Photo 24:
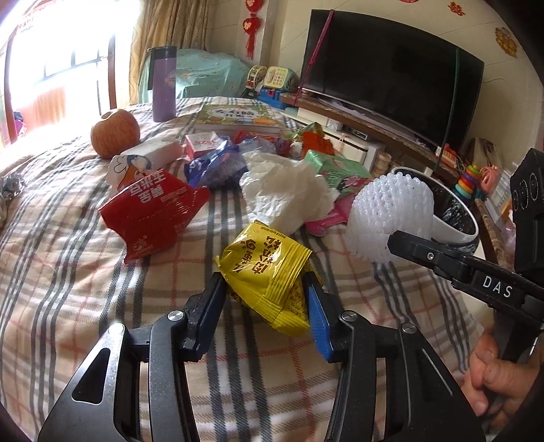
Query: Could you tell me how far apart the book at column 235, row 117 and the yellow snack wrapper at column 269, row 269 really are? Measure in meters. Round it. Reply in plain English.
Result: The book at column 235, row 117 and the yellow snack wrapper at column 269, row 269 are 0.37 metres apart.
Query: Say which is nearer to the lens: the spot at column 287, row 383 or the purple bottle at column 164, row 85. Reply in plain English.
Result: Comparing the spot at column 287, row 383 and the purple bottle at column 164, row 85, the smaller distance from the camera belongs to the spot at column 287, row 383.
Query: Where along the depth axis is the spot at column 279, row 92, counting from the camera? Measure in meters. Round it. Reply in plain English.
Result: In camera coordinates, the spot at column 279, row 92 has a depth of 1.36 metres.
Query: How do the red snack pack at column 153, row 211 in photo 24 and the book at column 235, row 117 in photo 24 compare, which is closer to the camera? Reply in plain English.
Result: Between the red snack pack at column 153, row 211 in photo 24 and the book at column 235, row 117 in photo 24, the one that comes first in depth is the red snack pack.
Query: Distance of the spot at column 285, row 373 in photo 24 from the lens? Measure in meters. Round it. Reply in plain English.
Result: The depth of the spot at column 285, row 373 in photo 24 is 0.10 metres.
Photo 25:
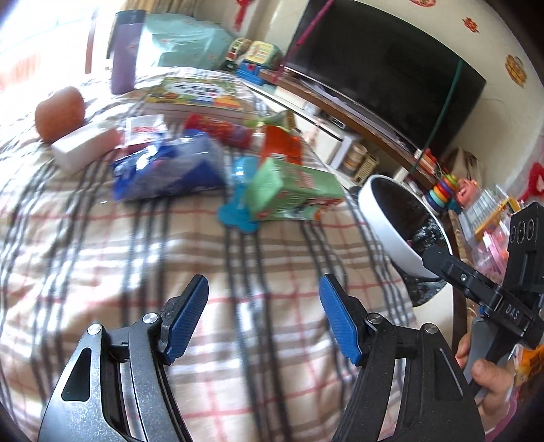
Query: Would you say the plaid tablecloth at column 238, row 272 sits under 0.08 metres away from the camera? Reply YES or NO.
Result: NO.
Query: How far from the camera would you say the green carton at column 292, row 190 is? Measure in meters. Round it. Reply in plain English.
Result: The distance from the camera to the green carton at column 292, row 190 comes out to 0.16 metres.
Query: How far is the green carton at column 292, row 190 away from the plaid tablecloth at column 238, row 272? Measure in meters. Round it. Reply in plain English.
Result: The actual distance between the green carton at column 292, row 190 and the plaid tablecloth at column 238, row 272 is close to 0.07 metres.
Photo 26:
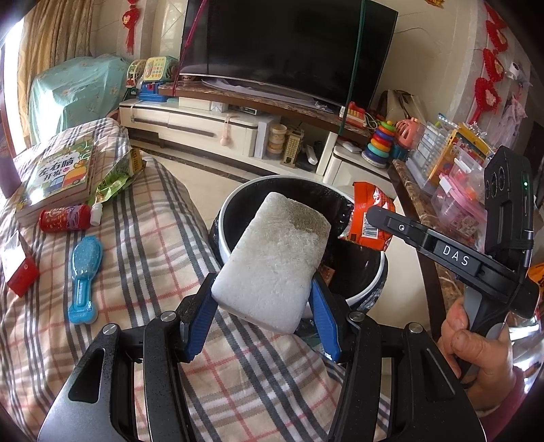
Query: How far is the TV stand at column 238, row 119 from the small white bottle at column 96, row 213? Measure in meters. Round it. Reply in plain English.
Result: The segment joining the TV stand at column 238, row 119 and the small white bottle at column 96, row 213 has a length of 0.98 metres.
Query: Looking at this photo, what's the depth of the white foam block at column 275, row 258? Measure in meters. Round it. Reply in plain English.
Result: Looking through the camera, the white foam block at column 275, row 258 is about 0.11 metres away.
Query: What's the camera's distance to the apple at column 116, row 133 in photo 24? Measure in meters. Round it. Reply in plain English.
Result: Measured from the camera, the apple at column 116, row 133 in photo 24 is 0.26 metres away.
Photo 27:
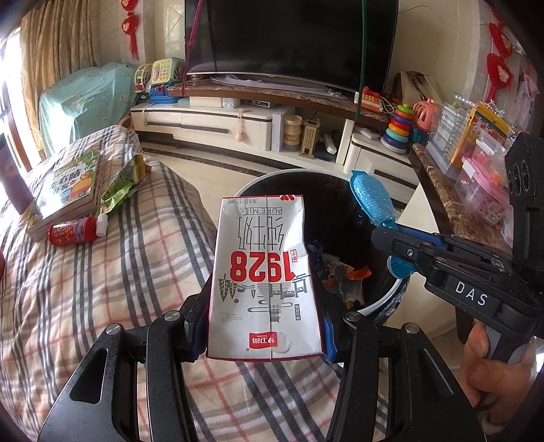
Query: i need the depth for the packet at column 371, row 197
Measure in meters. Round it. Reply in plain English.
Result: The camera sees the packet at column 371, row 197 at a depth of 0.16 metres.
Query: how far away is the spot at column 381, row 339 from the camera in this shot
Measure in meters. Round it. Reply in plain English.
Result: From where the picture was taken, the spot at column 381, row 339 is about 0.06 metres away.
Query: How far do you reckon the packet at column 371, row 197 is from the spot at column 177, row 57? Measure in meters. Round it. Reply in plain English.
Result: The estimated distance from the spot at column 177, row 57 to the packet at column 371, row 197 is 1.70 metres.
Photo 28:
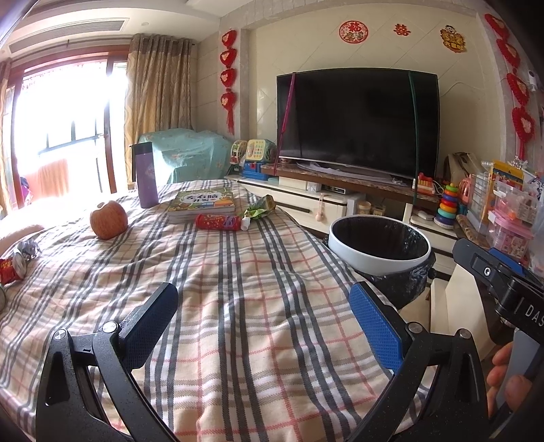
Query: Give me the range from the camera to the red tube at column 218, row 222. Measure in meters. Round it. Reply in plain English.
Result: The depth of the red tube at column 218, row 222 is 0.41 metres.
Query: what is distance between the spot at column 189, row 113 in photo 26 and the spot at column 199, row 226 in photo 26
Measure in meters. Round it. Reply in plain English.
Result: Measured point to point, the spot at column 189, row 113 in photo 26 and the spot at column 199, row 226 in photo 26 are 1.09 metres apart.
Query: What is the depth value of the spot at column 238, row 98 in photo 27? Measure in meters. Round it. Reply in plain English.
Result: The estimated depth of the spot at column 238, row 98 in photo 27 from the camera is 0.96 metres.
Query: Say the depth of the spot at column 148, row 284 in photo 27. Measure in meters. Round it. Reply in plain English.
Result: The spot at column 148, row 284 in photo 27 has a depth from the camera of 0.18 metres.
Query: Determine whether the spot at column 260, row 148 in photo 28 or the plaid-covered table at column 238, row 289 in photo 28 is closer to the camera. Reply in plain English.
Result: Of the two, the spot at column 260, row 148 in photo 28 and the plaid-covered table at column 238, row 289 in photo 28, the one nearest the camera is the plaid-covered table at column 238, row 289 in photo 28.
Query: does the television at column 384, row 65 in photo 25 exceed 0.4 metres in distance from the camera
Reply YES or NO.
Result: YES.
